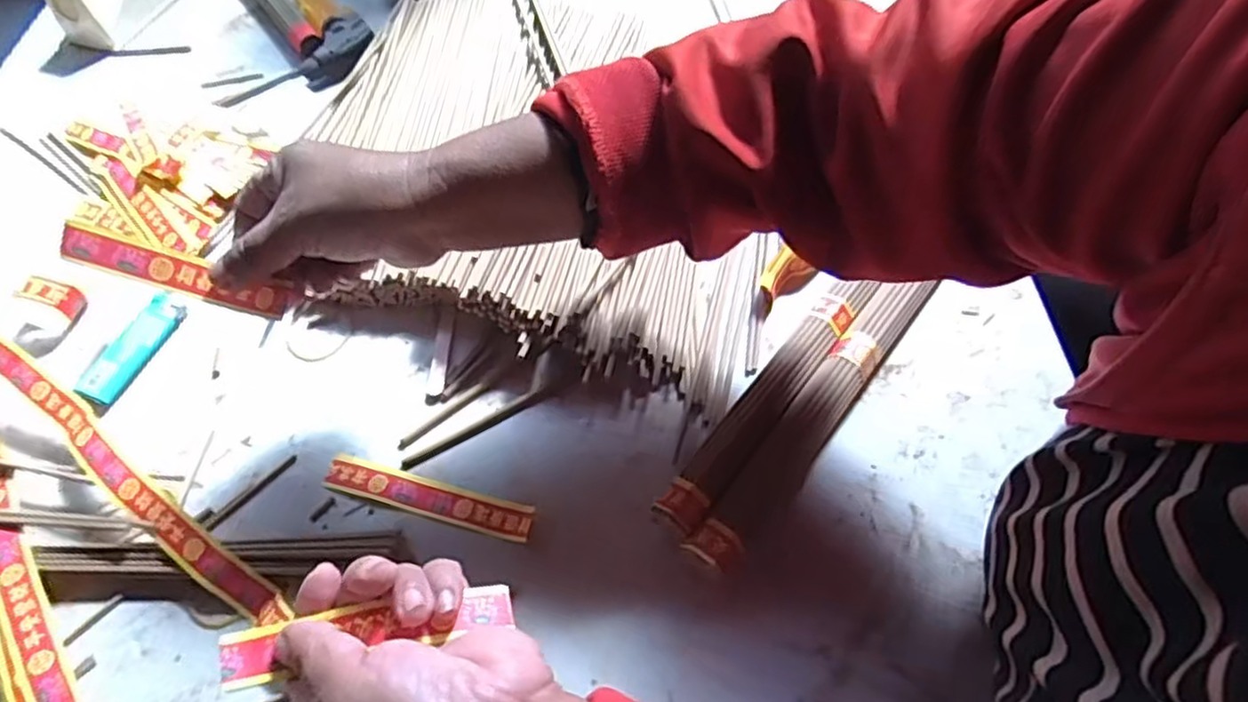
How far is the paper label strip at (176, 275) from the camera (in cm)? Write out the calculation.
Edges: (61, 236), (290, 305)
True size ~ 11.3 cm
Apparent size = sqrt((290 - 61)**2 + (305 - 236)**2) = 239 px
Focal length ~ 710 px
Depth = focal length * true size / apparent size = 710 * 11.3 / 239 = 33.6 cm
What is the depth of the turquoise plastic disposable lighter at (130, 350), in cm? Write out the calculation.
Edges: (172, 296), (86, 399)
True size ~ 8.4 cm
Apparent size = sqrt((172 - 86)**2 + (399 - 296)**2) = 134 px
Depth = focal length * true size / apparent size = 710 * 8.4 / 134 = 44.5 cm
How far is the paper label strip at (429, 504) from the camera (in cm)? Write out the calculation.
Edges: (328, 469), (532, 526)
True size ~ 11.7 cm
Apparent size = sqrt((532 - 328)**2 + (526 - 469)**2) = 212 px
Depth = focal length * true size / apparent size = 710 * 11.7 / 212 = 39.2 cm
